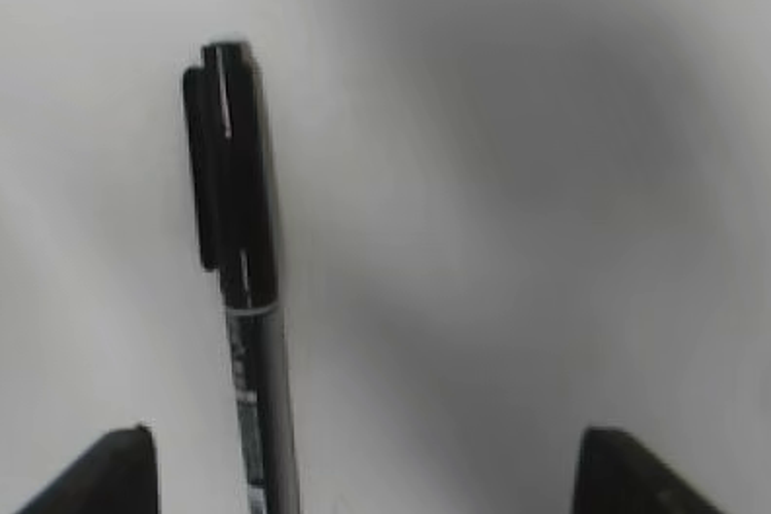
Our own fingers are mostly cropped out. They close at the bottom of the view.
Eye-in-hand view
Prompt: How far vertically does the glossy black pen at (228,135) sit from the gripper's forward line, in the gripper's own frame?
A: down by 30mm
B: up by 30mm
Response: B

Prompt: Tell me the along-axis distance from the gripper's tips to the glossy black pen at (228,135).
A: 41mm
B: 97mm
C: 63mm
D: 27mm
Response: C

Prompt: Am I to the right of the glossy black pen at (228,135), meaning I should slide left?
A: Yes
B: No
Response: A

